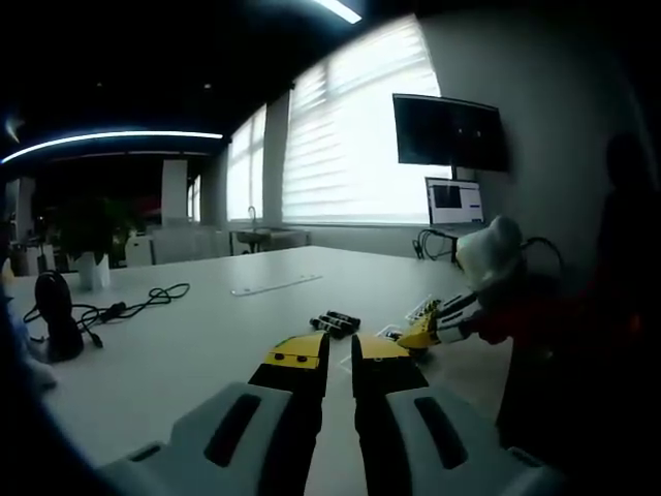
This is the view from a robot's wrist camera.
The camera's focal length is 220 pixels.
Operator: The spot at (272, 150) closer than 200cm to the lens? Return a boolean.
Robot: false
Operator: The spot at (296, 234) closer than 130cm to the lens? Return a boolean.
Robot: false
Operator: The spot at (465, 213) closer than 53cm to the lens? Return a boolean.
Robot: false
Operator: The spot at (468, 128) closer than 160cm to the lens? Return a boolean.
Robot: true
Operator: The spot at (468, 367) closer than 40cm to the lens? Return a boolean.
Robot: true
